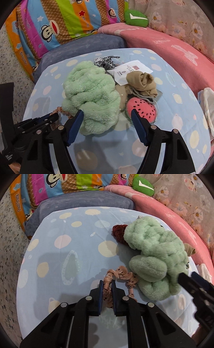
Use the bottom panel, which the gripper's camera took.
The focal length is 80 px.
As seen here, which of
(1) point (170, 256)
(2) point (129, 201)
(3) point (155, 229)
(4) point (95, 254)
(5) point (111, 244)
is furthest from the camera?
(2) point (129, 201)

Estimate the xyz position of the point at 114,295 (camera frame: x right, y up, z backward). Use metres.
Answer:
(0.008, -0.037, -0.083)

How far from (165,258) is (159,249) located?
0.01 meters

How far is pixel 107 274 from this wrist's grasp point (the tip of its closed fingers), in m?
0.01

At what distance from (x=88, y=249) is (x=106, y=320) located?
144 millimetres

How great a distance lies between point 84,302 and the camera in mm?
69

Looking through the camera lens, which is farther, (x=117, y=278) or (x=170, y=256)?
(x=117, y=278)

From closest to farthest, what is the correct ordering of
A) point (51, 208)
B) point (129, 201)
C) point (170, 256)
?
point (170, 256) → point (51, 208) → point (129, 201)

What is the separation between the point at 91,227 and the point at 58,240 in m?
0.10

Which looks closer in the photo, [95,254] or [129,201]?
[95,254]

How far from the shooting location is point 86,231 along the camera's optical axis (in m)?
0.21

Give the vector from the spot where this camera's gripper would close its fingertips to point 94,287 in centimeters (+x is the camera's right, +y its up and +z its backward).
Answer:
(-2.2, -1.0, -0.3)

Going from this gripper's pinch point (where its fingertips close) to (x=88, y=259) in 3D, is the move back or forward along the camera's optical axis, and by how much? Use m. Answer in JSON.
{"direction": "forward", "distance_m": 0.031}

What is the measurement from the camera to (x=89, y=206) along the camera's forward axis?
0.37 m

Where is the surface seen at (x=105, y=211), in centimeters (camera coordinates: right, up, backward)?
(-0.9, 19.7, -28.9)

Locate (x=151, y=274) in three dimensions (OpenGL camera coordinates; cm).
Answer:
(6.1, -1.8, -10.2)

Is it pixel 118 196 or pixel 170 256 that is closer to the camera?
pixel 170 256

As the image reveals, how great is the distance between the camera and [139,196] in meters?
0.52

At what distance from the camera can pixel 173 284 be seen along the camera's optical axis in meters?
0.09

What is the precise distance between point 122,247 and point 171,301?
0.593ft

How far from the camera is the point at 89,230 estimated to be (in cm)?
21.2

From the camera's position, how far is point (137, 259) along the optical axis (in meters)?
0.12

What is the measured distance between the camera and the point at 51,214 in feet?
0.85

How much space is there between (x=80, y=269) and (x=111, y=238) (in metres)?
0.11

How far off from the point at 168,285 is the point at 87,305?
123 millimetres

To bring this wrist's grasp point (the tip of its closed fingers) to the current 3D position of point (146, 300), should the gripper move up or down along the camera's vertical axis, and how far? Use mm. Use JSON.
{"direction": "down", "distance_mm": 40}

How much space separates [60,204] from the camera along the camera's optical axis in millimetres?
302
